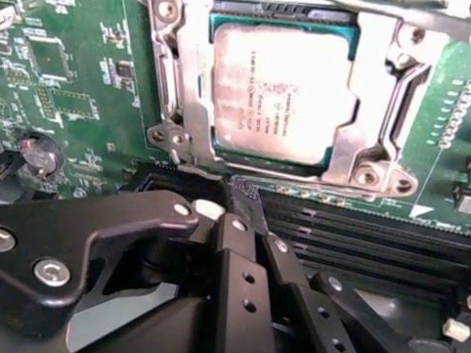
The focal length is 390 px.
Distance from the motherboard @ (x=81, y=76) to the cpu @ (x=285, y=97)? 84 mm
Ignore everything else; how wide is the cpu? 45 mm
Can you see whether the green circuit board or the cpu is farther from the camera? The green circuit board
